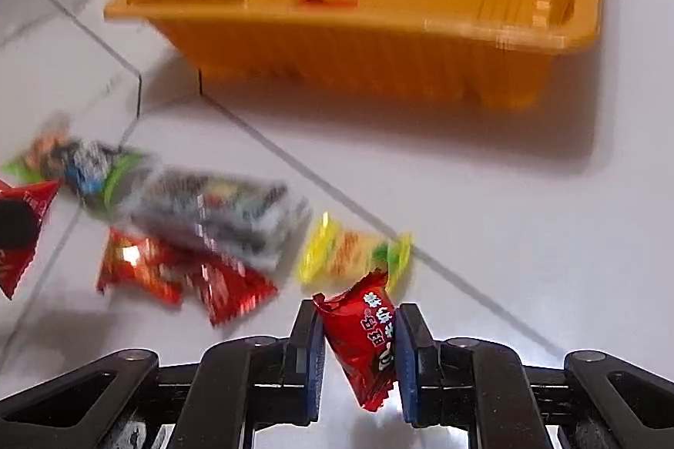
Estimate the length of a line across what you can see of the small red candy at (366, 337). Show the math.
Physical span ~ 2.8 cm
Opposite edges: (350, 288), (386, 395)
Apparent span = sqrt((386 - 350)**2 + (395 - 288)**2) = 113 px
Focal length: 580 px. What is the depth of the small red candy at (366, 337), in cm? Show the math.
Distance = focal length * physical span / apparent span = 580 * 2.8 / 113 = 14.4 cm
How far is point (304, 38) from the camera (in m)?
0.291
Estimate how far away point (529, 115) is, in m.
0.288
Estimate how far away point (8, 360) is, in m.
0.252
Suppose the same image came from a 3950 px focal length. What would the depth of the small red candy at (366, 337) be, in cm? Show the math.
Distance = focal length * physical span / apparent span = 3950 * 2.8 / 113 = 97.9 cm
